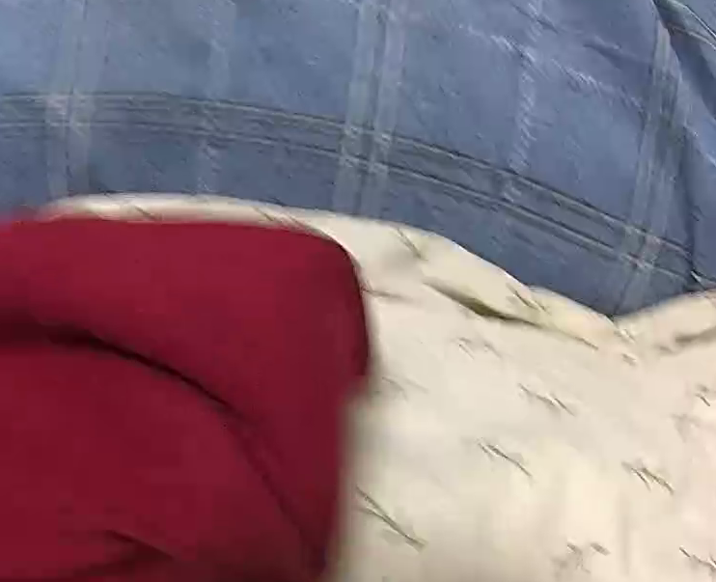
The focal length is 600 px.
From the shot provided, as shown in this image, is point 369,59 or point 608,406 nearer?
point 608,406

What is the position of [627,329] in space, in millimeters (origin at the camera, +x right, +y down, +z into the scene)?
(151, 13, 309)

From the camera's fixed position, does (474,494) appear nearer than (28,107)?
Yes

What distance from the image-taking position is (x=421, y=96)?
29.2 centimetres

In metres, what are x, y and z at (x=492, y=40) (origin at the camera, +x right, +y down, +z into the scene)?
(0.073, -0.132, 0.285)

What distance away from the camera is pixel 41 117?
0.285 m

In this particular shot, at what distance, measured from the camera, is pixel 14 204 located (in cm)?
30.4

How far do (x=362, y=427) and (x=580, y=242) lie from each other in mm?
167

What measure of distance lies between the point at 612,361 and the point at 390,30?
19.8cm

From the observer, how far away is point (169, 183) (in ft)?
0.986

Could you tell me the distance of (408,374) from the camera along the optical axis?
0.255 m

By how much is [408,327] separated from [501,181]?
93 millimetres

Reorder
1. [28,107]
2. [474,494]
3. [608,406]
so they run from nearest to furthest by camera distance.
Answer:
1. [474,494]
2. [608,406]
3. [28,107]

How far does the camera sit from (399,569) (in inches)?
6.53

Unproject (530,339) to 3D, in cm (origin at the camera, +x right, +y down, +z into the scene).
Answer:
(8.6, 2.0, 28.7)

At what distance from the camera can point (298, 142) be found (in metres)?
0.298

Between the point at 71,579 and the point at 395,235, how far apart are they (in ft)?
0.750

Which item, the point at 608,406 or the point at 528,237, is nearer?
the point at 608,406

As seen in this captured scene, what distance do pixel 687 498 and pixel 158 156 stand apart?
0.298 meters

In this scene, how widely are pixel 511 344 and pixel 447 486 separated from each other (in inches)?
4.09

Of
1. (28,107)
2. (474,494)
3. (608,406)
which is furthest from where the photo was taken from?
(28,107)

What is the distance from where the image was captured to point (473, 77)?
289 millimetres

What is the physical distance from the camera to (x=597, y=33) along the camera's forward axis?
278 millimetres
